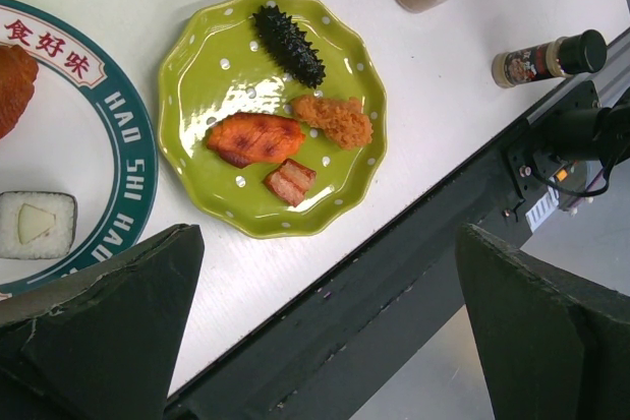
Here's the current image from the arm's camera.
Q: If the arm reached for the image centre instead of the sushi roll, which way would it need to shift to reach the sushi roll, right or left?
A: left
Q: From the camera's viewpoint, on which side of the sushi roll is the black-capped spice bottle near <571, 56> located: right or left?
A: right
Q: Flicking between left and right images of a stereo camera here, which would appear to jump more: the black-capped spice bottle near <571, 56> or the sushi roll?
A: the sushi roll
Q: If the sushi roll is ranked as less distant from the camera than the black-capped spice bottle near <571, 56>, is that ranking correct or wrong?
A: correct
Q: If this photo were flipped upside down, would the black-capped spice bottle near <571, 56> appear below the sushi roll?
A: yes
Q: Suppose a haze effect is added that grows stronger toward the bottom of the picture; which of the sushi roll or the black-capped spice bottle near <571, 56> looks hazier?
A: the sushi roll
